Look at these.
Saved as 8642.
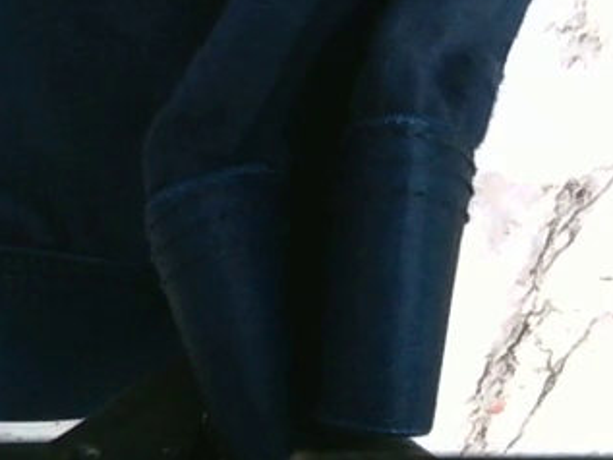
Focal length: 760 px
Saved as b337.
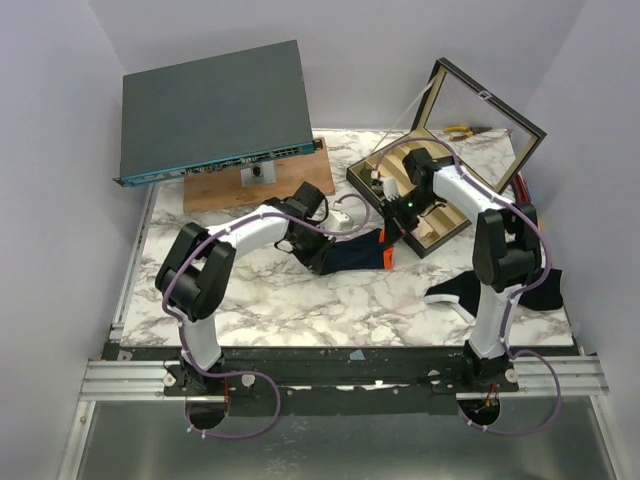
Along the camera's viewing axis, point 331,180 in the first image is eight centimetres out.
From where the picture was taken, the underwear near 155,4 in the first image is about thirteen centimetres away.
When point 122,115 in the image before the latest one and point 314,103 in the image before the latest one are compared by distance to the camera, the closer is point 314,103 in the image before the latest one.
